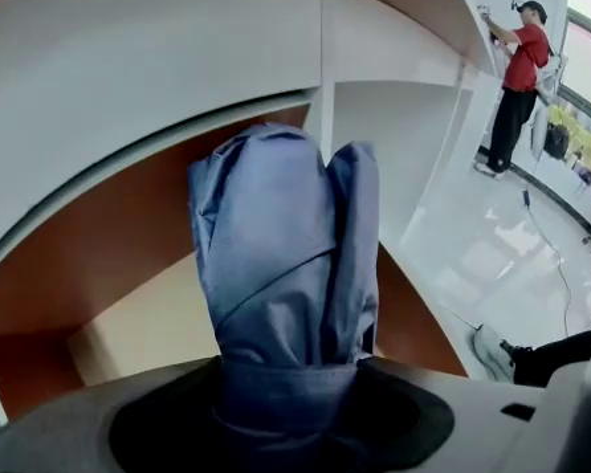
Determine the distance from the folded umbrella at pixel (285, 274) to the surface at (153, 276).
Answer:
15.3 cm
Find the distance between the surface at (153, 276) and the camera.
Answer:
16.3 cm
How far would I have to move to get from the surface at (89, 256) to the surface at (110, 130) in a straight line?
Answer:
8.9 cm
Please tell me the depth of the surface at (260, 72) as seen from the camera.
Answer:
9.3 cm
